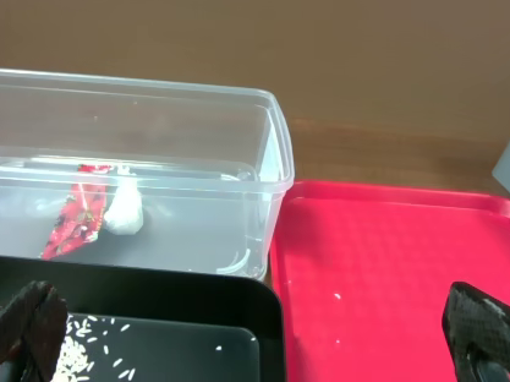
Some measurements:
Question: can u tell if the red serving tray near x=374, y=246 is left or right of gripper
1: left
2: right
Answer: 2

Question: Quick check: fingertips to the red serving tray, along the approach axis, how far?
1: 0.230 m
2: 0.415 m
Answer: 1

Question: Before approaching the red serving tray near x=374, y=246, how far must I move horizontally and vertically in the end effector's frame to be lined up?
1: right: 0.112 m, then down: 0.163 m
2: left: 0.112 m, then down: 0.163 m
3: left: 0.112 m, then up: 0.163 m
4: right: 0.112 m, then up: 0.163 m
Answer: 1

